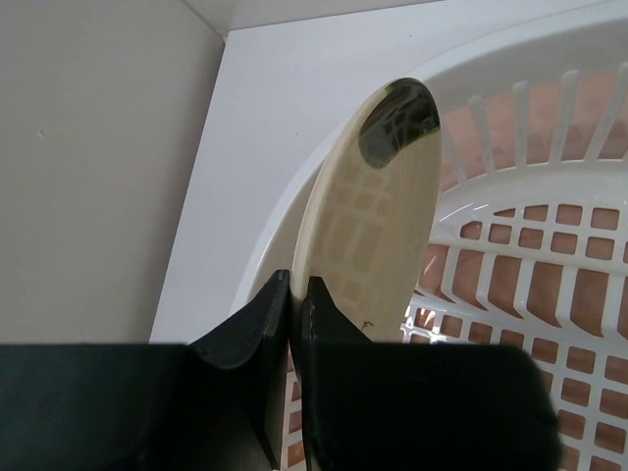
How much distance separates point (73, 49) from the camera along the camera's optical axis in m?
0.374

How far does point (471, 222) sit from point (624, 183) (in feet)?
0.339

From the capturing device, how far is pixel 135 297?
478 mm

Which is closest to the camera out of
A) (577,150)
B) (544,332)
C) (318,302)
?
(318,302)

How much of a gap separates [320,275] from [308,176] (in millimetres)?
75

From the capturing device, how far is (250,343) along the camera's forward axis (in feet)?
0.266

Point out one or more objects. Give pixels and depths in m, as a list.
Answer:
- dish rack (510, 59): 0.180 m
- cream plate (378, 226): 0.186 m

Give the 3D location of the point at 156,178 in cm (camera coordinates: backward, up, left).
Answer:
(-47.9, 7.6, 19.6)

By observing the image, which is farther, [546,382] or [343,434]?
[546,382]

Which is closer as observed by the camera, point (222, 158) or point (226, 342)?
point (226, 342)

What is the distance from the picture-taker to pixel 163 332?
1.523 ft

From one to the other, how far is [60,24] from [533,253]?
0.463 m

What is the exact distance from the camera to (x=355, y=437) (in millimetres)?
30

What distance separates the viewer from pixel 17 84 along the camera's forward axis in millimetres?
340

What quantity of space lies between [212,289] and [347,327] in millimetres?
372

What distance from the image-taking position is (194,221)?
1.550 feet

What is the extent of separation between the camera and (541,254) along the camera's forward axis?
11.13 inches

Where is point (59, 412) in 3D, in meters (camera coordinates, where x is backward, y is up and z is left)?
(-0.031, -0.014, 0.021)
